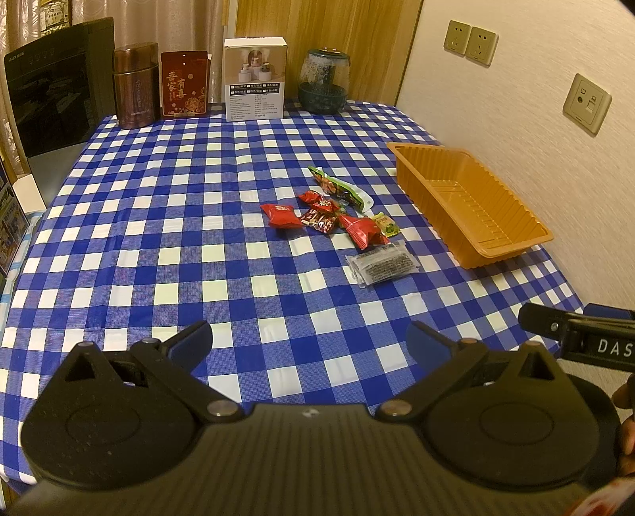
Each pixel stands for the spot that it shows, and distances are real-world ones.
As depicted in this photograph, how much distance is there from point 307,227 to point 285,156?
193mm

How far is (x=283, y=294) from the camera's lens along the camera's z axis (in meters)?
0.317

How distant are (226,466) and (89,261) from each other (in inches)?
14.41

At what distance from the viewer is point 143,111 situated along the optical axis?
20.97 inches

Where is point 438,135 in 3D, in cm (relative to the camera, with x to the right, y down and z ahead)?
(34.1, -30.4, 68.9)

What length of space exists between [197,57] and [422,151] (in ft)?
1.645

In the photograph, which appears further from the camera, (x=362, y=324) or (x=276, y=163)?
(x=276, y=163)

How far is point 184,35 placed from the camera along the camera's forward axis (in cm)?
107.2

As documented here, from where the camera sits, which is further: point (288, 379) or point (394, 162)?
point (394, 162)

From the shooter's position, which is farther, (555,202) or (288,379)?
(555,202)

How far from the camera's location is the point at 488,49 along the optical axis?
1.474 ft

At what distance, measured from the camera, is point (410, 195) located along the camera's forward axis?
46.7cm

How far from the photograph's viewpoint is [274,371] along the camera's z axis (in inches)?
9.97

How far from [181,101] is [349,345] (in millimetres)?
610

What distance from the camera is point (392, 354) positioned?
0.277 meters

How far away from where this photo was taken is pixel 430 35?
0.605 metres

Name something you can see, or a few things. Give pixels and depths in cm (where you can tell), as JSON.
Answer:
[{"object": "dark glass jar", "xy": [324, 81]}, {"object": "red box", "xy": [184, 84], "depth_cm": 53.6}, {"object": "brown tin", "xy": [134, 93], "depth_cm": 49.3}, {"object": "white carton", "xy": [254, 79], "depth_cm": 54.9}, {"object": "black panel", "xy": [52, 91]}]

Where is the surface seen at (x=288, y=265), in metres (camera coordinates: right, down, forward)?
(-0.024, 0.018, 0.347)
